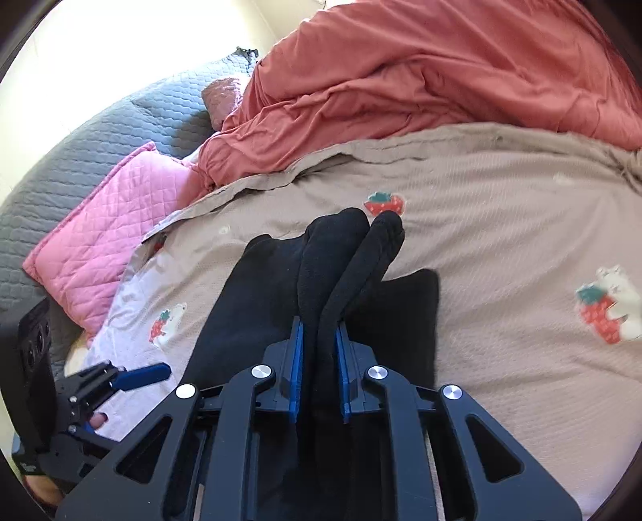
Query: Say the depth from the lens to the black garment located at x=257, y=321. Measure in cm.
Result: 19.7 centimetres.
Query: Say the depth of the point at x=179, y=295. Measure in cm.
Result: 38.2 centimetres.
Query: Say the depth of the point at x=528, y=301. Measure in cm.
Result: 15.1 centimetres.
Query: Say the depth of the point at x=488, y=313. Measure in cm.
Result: 16.7 centimetres.
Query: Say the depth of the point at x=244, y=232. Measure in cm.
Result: 40.5 centimetres.
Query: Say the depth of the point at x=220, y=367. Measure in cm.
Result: 17.4 centimetres.
